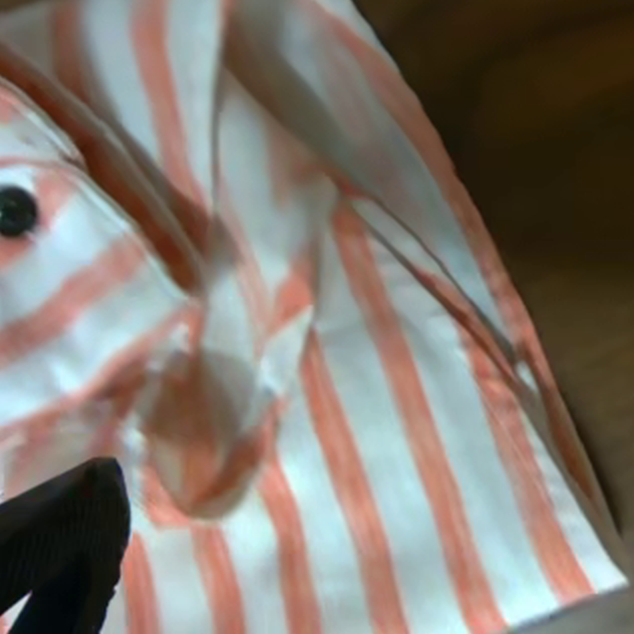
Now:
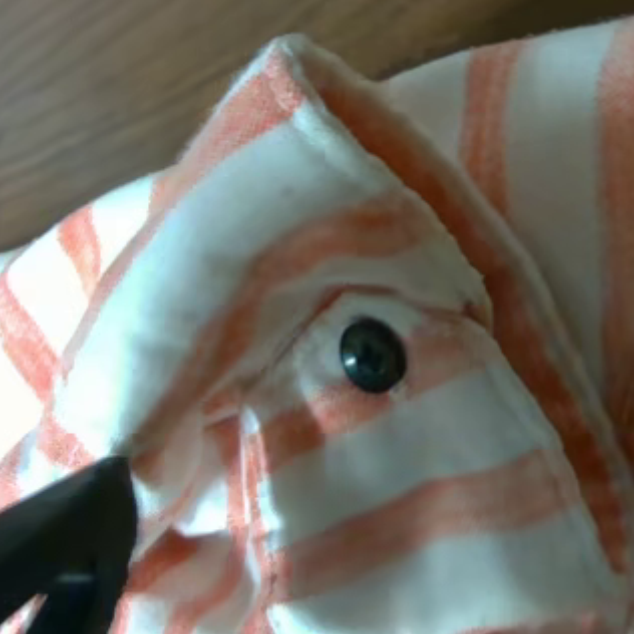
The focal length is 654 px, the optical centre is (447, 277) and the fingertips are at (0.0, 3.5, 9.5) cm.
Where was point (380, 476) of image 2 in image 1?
[29, 292]
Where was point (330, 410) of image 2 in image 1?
out of view
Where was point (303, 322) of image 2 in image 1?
out of view
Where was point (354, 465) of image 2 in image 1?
[9, 289]
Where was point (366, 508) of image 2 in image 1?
[21, 315]
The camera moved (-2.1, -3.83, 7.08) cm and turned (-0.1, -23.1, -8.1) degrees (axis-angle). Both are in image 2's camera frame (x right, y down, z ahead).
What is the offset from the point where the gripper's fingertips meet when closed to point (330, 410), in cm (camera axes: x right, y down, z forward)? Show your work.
In image 1: out of view, so can't triangulate
Depth by eye ≈ 9.5 cm
Right of the camera = (x - centre x) × depth / focal length = (330 - 447) × 9.5 / 654 = -1.7 cm
Down from the camera = (y - centre y) × depth / focal length = (410 - 277) × 9.5 / 654 = 1.9 cm
From the fingertips = (right, down, depth) - fingertips = (-1.7, 1.9, 9.5) - (0.0, 3.5, 9.5) = (-1.7, -1.6, 0.0) cm
Would the fingertips close on that exact spot? maybe
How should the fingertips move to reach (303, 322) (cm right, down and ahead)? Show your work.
In image 1: out of view, so can't triangulate
Depth by eye ≈ 9.5 cm
Right of the camera = (x - centre x) × depth / focal length = (303 - 447) × 9.5 / 654 = -2.1 cm
Down from the camera = (y - centre y) × depth / focal length = (322 - 277) × 9.5 / 654 = 0.7 cm
From the fingertips = (right, down, depth) - fingertips = (-2.1, 0.7, 9.5) - (0.0, 3.5, 9.5) = (-2.1, -2.8, 0.0) cm
Would the fingertips close on that exact spot? no
